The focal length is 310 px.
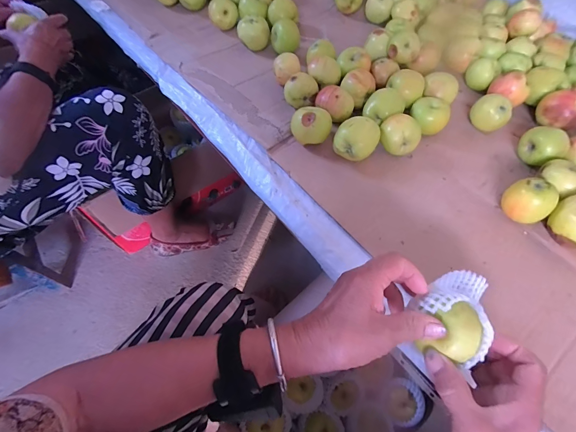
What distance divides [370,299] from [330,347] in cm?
5.2

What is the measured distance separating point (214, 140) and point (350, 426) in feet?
1.932

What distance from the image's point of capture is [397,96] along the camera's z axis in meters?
0.519

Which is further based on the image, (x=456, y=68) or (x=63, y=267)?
(x=63, y=267)

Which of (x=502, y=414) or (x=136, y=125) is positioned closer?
(x=502, y=414)

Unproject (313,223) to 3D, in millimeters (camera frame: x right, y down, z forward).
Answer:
(36, 10, 443)

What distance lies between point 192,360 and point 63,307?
75.9 centimetres

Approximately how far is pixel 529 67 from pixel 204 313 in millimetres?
703

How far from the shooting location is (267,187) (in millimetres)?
475

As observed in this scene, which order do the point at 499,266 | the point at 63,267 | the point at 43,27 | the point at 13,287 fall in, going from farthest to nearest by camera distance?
the point at 63,267
the point at 13,287
the point at 43,27
the point at 499,266

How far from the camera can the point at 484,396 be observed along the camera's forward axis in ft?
0.958

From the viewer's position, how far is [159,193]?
0.640 m

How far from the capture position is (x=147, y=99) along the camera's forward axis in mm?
892

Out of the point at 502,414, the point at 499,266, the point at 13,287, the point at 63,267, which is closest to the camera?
the point at 502,414

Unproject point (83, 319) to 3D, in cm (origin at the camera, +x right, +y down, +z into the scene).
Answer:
(-53.4, 27.0, 81.0)

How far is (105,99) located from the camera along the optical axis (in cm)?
49.3

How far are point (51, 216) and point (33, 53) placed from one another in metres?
0.288

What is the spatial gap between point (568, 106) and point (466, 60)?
18.7 centimetres

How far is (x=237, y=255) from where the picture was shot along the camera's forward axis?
88.1 cm

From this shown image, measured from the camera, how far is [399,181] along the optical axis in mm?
490

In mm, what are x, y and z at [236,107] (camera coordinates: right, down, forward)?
(-93, -195, 556)

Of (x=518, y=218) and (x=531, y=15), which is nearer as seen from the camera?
(x=518, y=218)

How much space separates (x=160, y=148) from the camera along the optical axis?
594 millimetres
